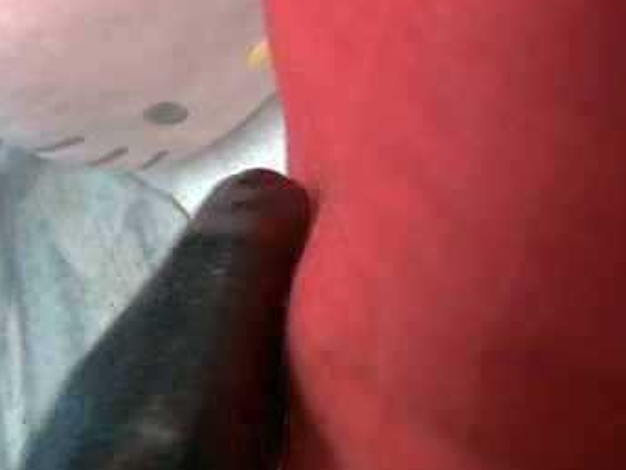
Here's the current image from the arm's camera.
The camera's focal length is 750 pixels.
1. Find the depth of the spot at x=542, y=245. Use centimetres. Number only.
6.5
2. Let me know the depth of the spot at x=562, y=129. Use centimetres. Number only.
6.2
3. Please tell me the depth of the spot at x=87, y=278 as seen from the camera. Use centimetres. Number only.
87.9
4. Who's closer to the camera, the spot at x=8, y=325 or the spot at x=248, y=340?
spot at x=248, y=340
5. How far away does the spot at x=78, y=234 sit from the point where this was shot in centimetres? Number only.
88.0
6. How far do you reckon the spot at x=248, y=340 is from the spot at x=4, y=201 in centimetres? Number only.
93.2
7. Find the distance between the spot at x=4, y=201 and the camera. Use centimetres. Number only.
92.6
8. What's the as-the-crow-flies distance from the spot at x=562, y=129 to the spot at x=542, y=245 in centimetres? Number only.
1.1
